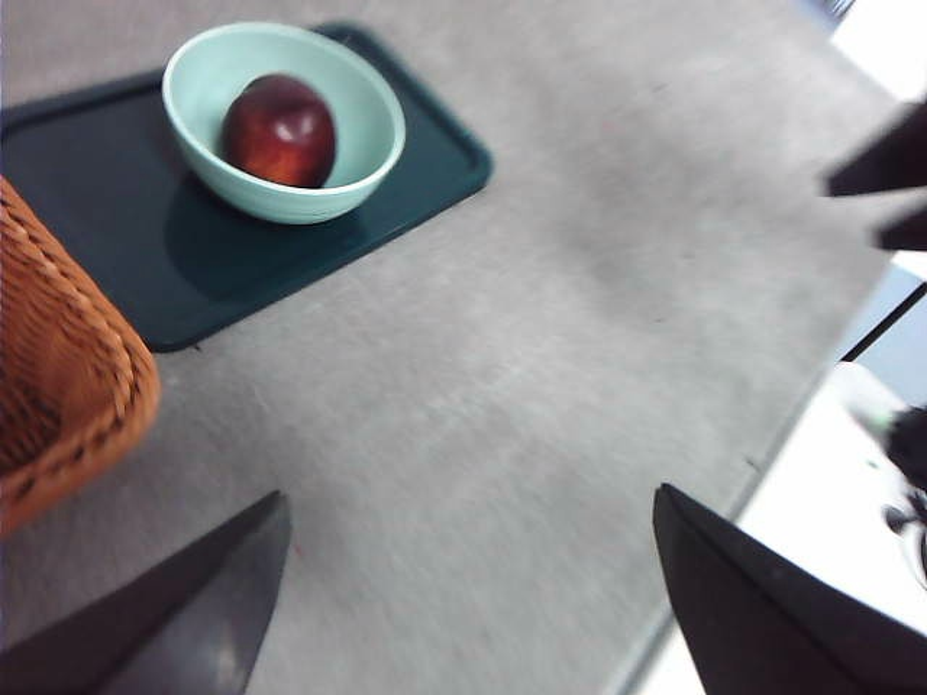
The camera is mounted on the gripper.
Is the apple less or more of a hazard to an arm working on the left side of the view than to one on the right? more
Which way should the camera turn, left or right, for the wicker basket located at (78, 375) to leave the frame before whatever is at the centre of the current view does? right
